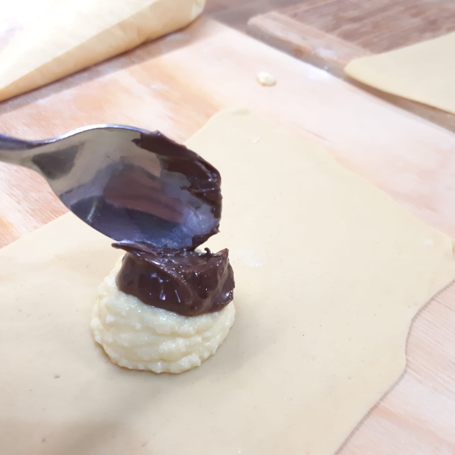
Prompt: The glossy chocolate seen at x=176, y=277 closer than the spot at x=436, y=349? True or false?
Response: True.

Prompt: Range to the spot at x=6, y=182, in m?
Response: About 0.278 meters.

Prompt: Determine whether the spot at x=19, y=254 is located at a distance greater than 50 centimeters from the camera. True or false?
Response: False.

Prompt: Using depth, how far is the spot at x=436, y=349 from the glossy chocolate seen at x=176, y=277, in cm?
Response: About 9.8 centimeters.

